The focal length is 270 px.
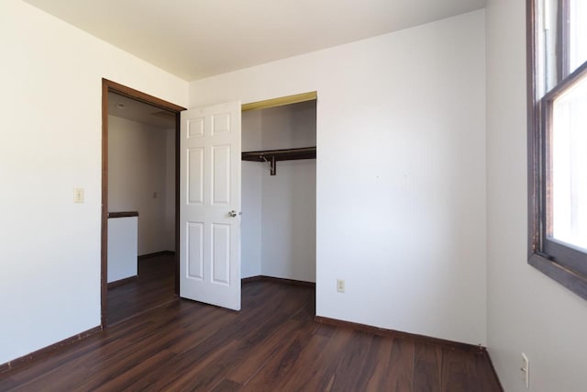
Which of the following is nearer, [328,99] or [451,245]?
[451,245]

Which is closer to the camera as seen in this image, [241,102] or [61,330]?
[61,330]

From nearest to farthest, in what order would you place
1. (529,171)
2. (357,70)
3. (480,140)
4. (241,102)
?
(529,171)
(480,140)
(357,70)
(241,102)

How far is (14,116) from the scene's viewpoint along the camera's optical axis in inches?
72.1

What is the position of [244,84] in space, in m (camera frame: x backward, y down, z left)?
(-2.86, -1.18, 0.52)

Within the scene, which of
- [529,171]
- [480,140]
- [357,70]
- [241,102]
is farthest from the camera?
[241,102]

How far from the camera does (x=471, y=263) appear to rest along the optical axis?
1.97 meters

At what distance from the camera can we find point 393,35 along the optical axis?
2.21 meters

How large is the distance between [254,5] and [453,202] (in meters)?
2.02

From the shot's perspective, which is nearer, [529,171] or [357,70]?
[529,171]

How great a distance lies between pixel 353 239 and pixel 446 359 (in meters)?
1.04

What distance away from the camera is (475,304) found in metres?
1.95

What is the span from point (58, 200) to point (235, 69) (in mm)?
1986

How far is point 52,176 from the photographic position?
2029mm

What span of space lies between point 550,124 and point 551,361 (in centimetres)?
85

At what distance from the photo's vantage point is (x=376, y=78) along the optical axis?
2277mm

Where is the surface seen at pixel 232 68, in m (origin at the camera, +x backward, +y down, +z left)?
(-2.85, -1.35, 0.64)

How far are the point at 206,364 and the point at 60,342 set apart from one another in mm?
1201

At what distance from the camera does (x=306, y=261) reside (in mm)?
3467

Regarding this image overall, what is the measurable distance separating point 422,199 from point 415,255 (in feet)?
1.45

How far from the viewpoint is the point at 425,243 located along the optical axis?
82.4 inches

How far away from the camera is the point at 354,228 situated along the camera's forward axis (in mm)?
2338

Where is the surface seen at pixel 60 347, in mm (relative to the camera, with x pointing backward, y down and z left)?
(-2035, 1139, 1756)
